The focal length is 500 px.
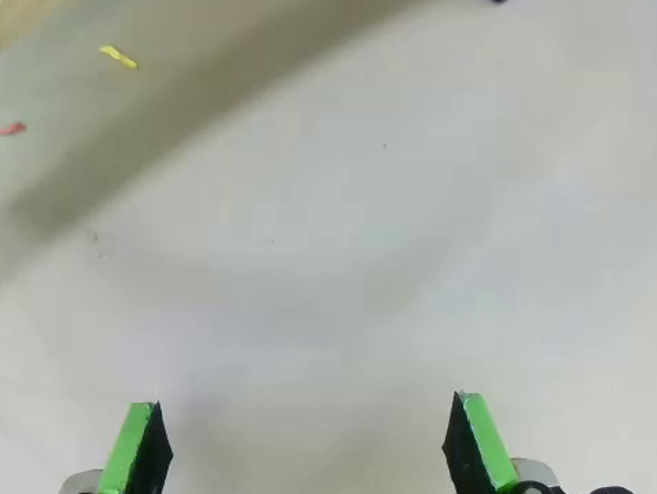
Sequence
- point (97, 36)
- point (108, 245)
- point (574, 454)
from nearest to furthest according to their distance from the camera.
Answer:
point (574, 454) → point (108, 245) → point (97, 36)

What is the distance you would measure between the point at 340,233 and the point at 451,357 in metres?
0.079

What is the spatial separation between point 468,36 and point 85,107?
0.718 ft

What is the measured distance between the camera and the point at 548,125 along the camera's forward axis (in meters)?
0.241

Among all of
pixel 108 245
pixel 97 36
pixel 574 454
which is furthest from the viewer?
pixel 97 36

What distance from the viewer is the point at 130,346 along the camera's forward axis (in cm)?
23.8

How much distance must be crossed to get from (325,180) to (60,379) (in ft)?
0.581

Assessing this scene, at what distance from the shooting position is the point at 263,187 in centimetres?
24.6

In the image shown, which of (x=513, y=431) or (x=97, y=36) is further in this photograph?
(x=97, y=36)

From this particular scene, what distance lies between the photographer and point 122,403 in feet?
0.768

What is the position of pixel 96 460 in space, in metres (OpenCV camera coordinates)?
(-0.123, 0.113, 0.230)

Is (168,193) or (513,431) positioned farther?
(168,193)

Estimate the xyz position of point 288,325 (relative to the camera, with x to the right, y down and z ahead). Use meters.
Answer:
(-0.019, 0.037, 0.235)

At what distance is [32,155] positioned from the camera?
0.258 m

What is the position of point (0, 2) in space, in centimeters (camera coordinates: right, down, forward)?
(-7.9, -6.2, 9.4)

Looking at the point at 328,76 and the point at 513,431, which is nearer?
the point at 513,431

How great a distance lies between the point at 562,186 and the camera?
0.776 ft

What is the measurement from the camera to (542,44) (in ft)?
0.814

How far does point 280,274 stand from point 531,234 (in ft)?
0.410

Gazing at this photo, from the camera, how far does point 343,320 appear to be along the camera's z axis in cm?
23.4

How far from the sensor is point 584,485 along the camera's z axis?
214mm

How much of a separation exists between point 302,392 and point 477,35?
0.209 meters

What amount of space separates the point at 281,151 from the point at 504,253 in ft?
0.395
